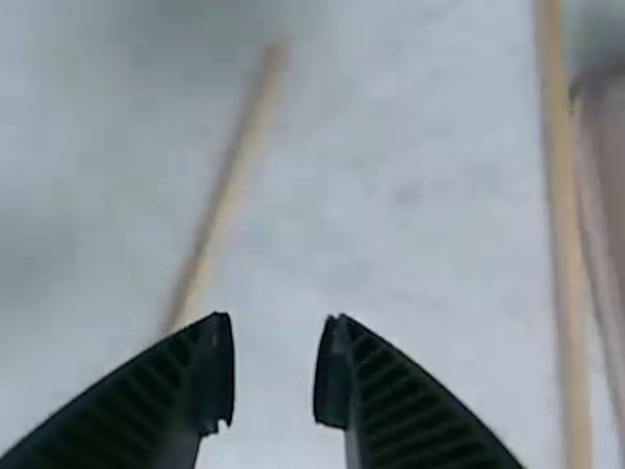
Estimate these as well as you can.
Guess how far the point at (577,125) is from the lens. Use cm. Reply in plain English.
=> The point at (577,125) appears at a camera distance of 19.7 centimeters.
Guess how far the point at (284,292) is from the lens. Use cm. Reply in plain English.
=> The point at (284,292) appears at a camera distance of 19.6 centimeters.
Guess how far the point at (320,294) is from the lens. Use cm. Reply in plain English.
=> The point at (320,294) appears at a camera distance of 19.7 centimeters.
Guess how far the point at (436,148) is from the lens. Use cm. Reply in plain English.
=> The point at (436,148) appears at a camera distance of 19.7 centimeters.
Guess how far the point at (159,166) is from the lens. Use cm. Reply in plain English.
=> The point at (159,166) appears at a camera distance of 19.0 centimeters.
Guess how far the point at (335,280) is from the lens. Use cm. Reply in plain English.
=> The point at (335,280) appears at a camera distance of 19.7 centimeters.
